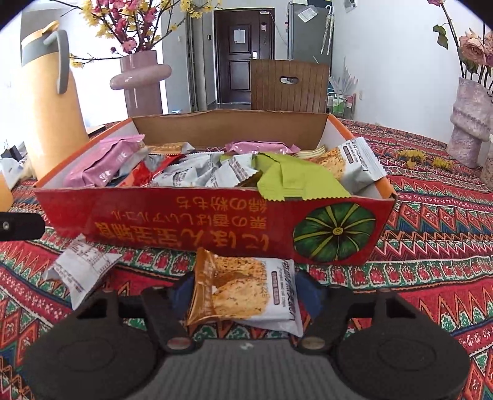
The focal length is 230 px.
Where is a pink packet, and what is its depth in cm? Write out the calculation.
Pixel: (242, 147)
Endpoints: (225, 147), (299, 147)
Size in the image = 299 - 225 = 74 px
Real size: about 9.8 cm
Distance from the camera = focal length * real size / size in the image = 230 * 9.8 / 74 = 30.5 cm
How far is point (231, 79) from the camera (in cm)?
404.7
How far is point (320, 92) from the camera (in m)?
0.96
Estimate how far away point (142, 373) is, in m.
0.04
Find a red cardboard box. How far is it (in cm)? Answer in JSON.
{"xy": [233, 221], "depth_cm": 15.3}
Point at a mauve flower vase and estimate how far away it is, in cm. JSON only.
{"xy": [141, 75], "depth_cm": 38.3}
